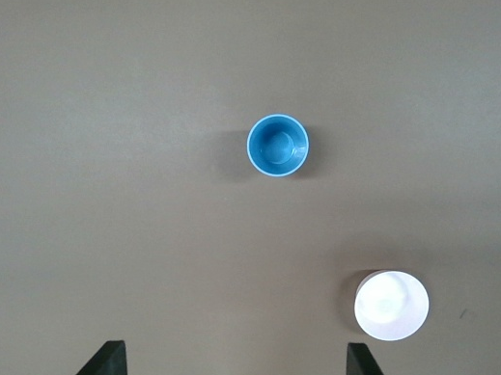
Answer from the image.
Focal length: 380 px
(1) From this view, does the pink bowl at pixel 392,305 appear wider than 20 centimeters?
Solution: no
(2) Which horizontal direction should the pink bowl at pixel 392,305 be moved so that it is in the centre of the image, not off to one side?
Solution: left
